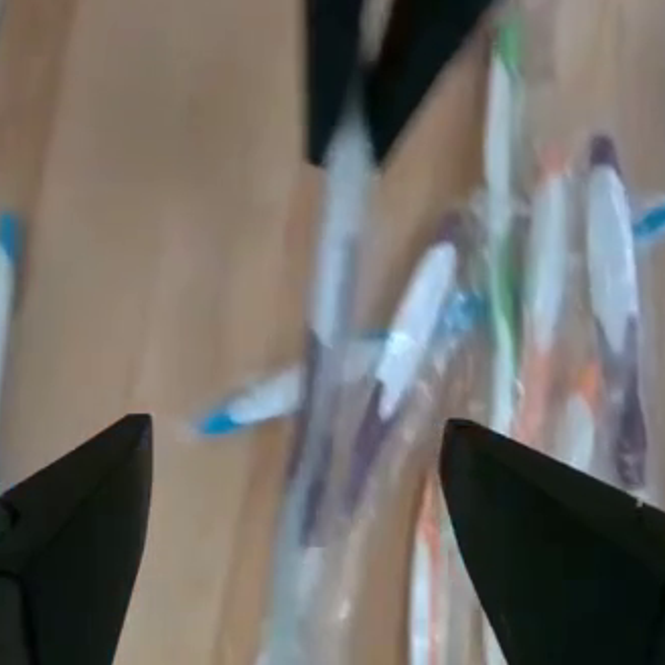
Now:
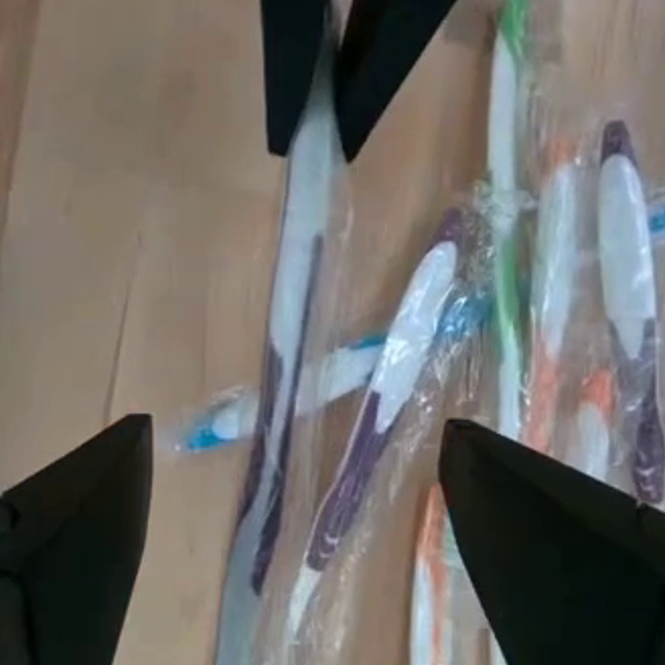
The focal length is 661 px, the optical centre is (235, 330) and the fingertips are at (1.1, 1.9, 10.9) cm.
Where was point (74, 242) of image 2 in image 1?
[100, 242]
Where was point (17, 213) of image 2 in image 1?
[47, 216]
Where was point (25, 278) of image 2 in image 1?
[54, 275]
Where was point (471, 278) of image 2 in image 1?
[468, 277]
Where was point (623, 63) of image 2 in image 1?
[610, 82]
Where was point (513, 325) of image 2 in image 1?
[508, 320]
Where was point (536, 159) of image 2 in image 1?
[529, 168]
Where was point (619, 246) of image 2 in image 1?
[605, 248]
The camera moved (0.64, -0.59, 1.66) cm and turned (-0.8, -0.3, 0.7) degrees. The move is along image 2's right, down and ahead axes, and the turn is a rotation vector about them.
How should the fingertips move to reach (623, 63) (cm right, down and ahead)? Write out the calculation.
Match in image 1: (610, 82)
Lens distortion: small, but the point shifts too little to triangulate reliably
Depth ≈ 21.4 cm
Right of the camera = (x - centre x) · depth / focal length = (623 - 235) · 21.4 / 661 = 12.6 cm
Down from the camera = (y - centre y) · depth / focal length = (63 - 330) · 21.4 / 661 = -8.6 cm
Offset = (right, down, depth) - fingertips = (12.6, -8.6, 21.4) - (1.1, 1.9, 10.9) = (11.5, -10.5, 10.5) cm
Between the fingers? no
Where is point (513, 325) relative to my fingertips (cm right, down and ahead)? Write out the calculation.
Match in image 1: (508, 320)
Lens distortion: small
Without the rotation = (508, 320) rotated by (0.8, 0.3, -0.7) degrees = (512, 307)
Shift in y = 307 - 325 = -18 px
Pixels from centre = 307 - 330 = -23 px
Depth = (focal length · move down - pixels from centre · move ahead) / shift = (661 · (-0.59) - (-23) · 1.66) / (-18) = (-389.99 - (-38.18)) / (-18) = -351.81 / (-18) = 19.5 cm
Right of the camera = (x - centre x) · depth / focal length = (513 - 235) · 19.5 / 661 = 8.2 cm
Down from the camera = (y - centre y) · depth / focal length = (325 - 330) · 19.5 / 661 = -0.1 cm
Offset = (right, down, depth) - fingertips = (8.2, -0.1, 19.5) - (1.1, 1.9, 10.9) = (7.1, -2.0, 8.6) cm
Between the fingers? no
